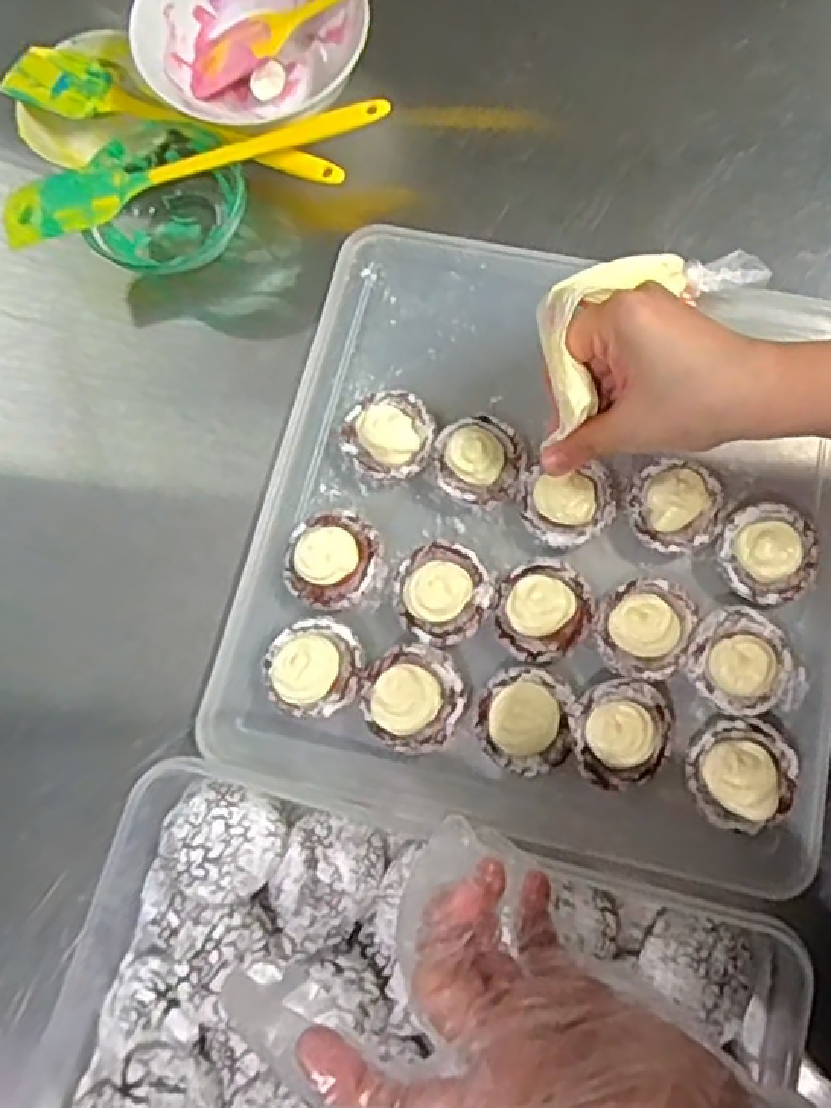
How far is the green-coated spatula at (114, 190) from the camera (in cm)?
46.6
